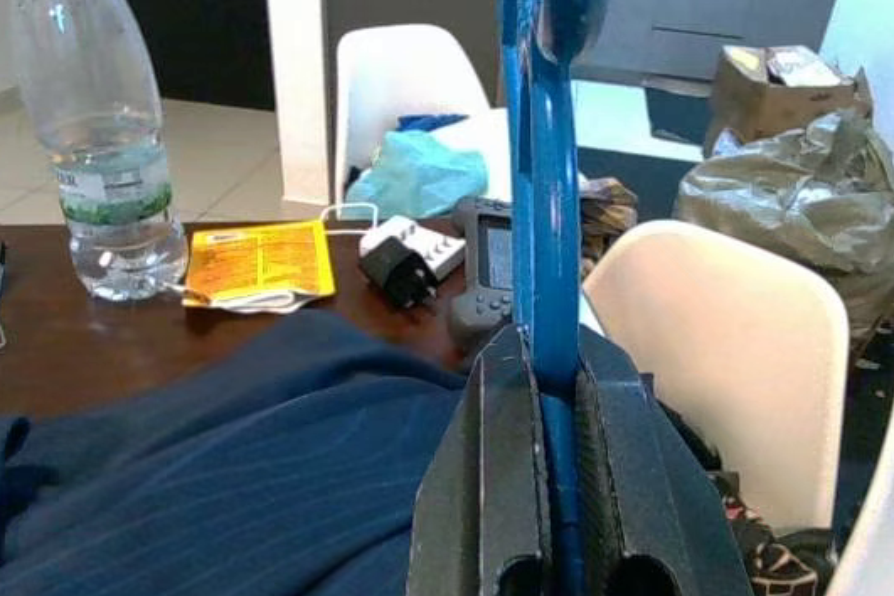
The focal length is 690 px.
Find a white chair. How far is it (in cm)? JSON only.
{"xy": [718, 349], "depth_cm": 64.8}
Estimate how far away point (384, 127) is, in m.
1.181
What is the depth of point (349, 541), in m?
0.213
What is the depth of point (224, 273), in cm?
56.2
